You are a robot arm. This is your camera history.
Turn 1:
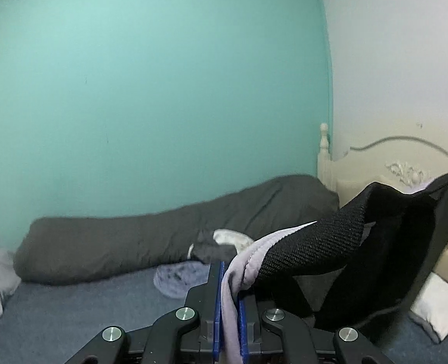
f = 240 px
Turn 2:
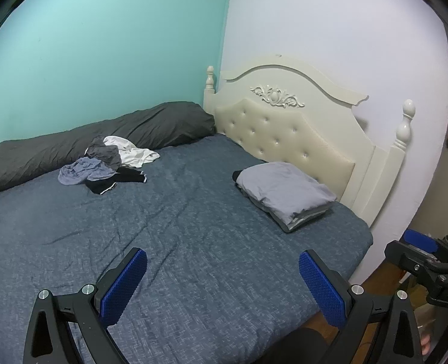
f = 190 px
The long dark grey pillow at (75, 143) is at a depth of 32.8 in.
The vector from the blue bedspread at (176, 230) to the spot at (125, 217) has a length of 8.0 in.
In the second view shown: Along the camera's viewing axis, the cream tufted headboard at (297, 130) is 34.3 in out.
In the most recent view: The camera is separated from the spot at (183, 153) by 44.2 in.
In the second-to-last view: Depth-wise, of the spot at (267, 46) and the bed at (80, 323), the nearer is the bed at (80, 323).
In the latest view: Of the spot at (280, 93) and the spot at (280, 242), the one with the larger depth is the spot at (280, 93).
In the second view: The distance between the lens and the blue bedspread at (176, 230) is 23.5 in.
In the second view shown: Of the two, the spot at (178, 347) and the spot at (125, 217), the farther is the spot at (125, 217).
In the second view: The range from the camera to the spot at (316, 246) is 21.2 in.
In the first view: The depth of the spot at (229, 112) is 51.0 in.
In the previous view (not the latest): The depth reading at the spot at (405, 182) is 35.7 in.
